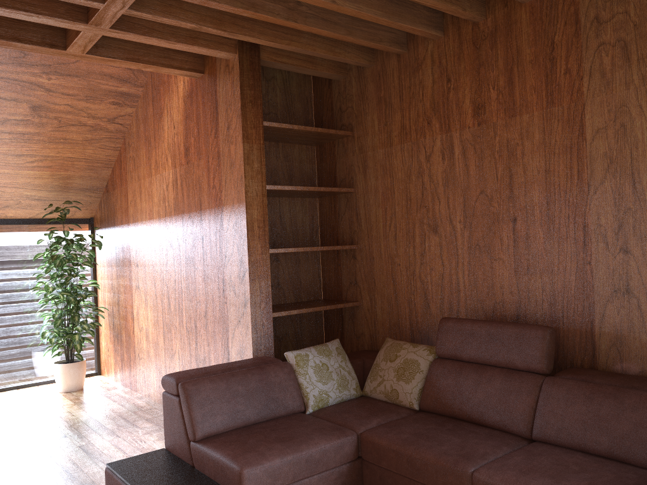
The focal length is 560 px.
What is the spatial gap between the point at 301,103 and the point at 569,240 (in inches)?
85.6

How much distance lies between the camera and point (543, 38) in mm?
2649

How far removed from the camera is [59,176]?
4873 mm

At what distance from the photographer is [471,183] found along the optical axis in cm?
300

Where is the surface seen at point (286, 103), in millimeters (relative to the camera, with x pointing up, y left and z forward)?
(994, 323, 3922)

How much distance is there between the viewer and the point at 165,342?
422cm

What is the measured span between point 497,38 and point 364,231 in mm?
1417

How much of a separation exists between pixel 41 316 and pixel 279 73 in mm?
3011

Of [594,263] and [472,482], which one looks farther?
[594,263]

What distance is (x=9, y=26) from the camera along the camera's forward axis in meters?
2.89

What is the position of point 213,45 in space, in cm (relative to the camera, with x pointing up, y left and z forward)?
(112, 67, 314)

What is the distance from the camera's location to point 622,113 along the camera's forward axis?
2382mm

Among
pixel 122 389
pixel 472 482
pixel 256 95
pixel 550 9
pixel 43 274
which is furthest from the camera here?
pixel 43 274

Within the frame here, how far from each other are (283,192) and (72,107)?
1975mm

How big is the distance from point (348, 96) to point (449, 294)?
1519mm

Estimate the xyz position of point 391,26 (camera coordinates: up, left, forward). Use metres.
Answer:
(1.15, -0.31, 2.93)

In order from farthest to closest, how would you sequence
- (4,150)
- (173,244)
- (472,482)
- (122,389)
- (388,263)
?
(122,389), (4,150), (173,244), (388,263), (472,482)

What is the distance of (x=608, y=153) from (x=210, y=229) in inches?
90.8

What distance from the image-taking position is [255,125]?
327 cm

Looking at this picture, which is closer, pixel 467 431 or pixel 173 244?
pixel 467 431

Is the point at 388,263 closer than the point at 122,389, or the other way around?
the point at 388,263

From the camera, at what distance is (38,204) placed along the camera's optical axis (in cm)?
508

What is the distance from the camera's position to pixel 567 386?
7.59 ft
